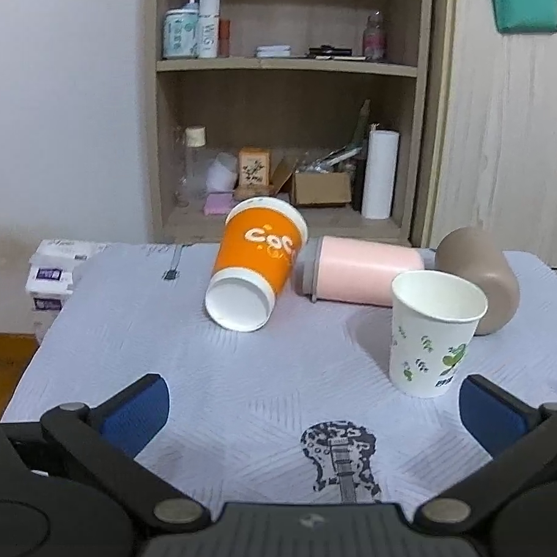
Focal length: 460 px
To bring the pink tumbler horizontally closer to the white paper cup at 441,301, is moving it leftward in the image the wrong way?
yes
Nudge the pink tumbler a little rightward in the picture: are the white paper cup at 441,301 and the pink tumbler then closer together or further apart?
closer together
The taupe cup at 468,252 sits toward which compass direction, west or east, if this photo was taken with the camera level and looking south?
west
